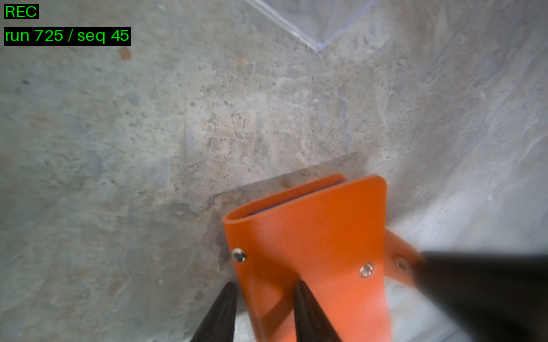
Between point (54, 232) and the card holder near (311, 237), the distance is 9.9 centimetres.
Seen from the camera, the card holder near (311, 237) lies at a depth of 8.6 centimetres.
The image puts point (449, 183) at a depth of 13.4 centimetres.
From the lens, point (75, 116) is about 6.3 centimetres away.
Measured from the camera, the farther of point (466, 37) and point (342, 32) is point (466, 37).
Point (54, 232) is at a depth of 6.9 centimetres.
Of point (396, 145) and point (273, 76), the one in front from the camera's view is point (273, 76).
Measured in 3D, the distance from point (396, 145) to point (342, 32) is 6.5 centimetres.
